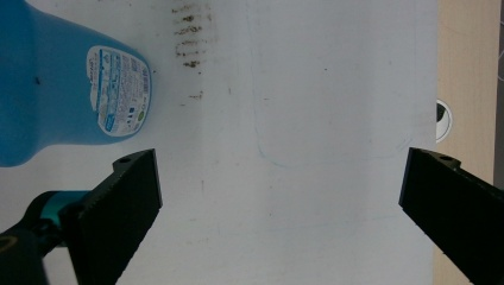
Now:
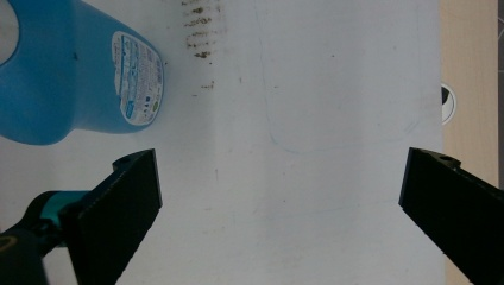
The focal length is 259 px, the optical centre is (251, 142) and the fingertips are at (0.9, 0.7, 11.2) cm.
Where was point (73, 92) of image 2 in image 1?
[35, 116]
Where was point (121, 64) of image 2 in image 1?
[99, 79]
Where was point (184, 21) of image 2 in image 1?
[174, 29]
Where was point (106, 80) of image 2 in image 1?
[79, 97]
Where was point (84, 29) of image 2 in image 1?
[51, 50]
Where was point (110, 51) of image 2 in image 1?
[85, 67]
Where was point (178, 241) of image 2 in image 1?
[162, 250]
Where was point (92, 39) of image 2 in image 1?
[60, 59]
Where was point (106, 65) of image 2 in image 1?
[79, 83]
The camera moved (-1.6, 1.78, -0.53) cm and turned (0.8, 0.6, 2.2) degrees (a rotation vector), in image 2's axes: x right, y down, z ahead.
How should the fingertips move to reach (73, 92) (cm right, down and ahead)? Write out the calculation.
Match in image 1: (35, 116)
Lens distortion: small
Corrected for the turn = (35, 116) rotated by (-0.8, -0.6, -2.2) degrees = (30, 128)
Disparity in x = 30 - 73 = -43 px
Pixels from centre = 30 - 251 = -221 px
Depth = (focal length * move right - pixels from centre * move ahead) / disparity = (259 * (-1.6) - (-221) * (-0.53)) / (-43) = (-414.4 - 117.13) / (-43) = -531.53 / (-43) = 12.4 cm
Right of the camera ~ -8.7 cm
Down from the camera ~ -2.4 cm
Offset = (right, down, depth) - fingertips = (-8.7, -2.4, 12.4) - (0.9, 0.7, 11.2) = (-9.6, -3.1, 1.2) cm
Between the fingers? no
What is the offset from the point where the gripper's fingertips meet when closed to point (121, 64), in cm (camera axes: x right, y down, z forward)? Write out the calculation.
Match in image 1: (99, 79)
Lens distortion: small
Corrected for the turn = (99, 79) rotated by (-0.8, -0.6, -2.2) degrees = (94, 88)
Disparity in x = 94 - 121 = -27 px
Pixels from centre = 94 - 251 = -157 px
Depth = (focal length * move right - pixels from centre * move ahead) / disparity = (259 * (-1.6) - (-157) * (-0.53)) / (-27) = (-414.4 - 83.21) / (-27) = -497.61 / (-27) = 18.4 cm
Right of the camera = (x - centre x) * depth / focal length = (121 - 251) * 18.4 / 259 = -9.2 cm
Down from the camera = (y - centre y) * depth / focal length = (64 - 142) * 18.4 / 259 = -5.5 cm
Offset = (right, down, depth) - fingertips = (-9.2, -5.5, 18.4) - (0.9, 0.7, 11.2) = (-10.1, -6.2, 7.2) cm
Between the fingers? no
